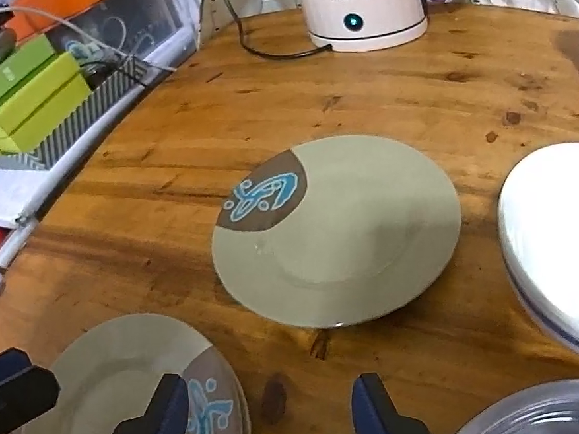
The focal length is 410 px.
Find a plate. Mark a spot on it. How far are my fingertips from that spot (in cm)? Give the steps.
Where the fingertips would meet: pixel (270, 389), depth ≈ 12.9 cm
Plate: pixel (339, 230), depth ≈ 24.1 cm
Ahead = object depth − fingertip depth = 24.1 − 12.9 = 11.2 cm
Right of the fingertips ≈ 4.2 cm
Down from the fingertips ≈ -6.5 cm
Distance = √(ahead² + right² + down²) = √(11.2² + 4.2² + (-6.5)²) = 13.6 cm
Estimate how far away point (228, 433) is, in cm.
17.4
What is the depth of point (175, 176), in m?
0.34
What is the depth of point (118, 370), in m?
0.23
